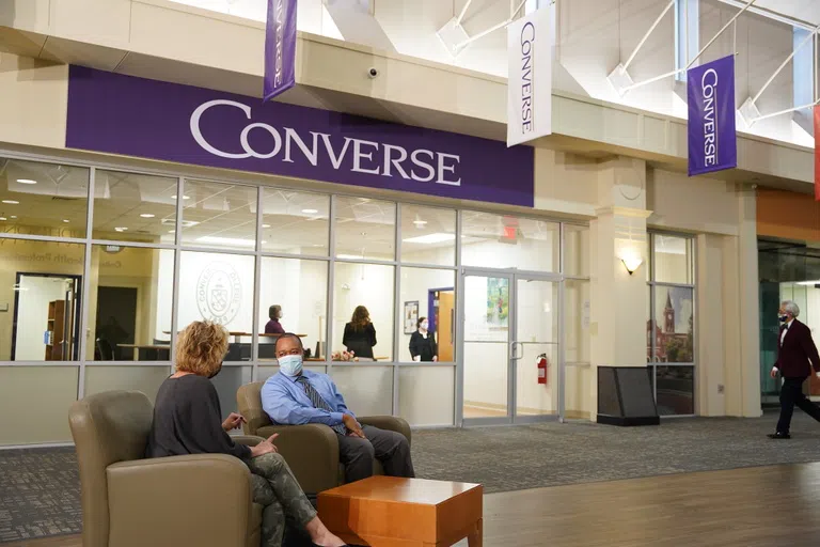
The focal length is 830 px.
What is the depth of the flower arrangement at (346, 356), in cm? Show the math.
Opposite edges: (331, 357), (358, 358)
Real size ≈ 33.5 cm
Size in the image = √((358 − 331)² + (358 − 357)²) = 27 px
Distance from the camera = focal length × real size / size in the image = 830 × 33.5 / 27 = 1029.8 cm
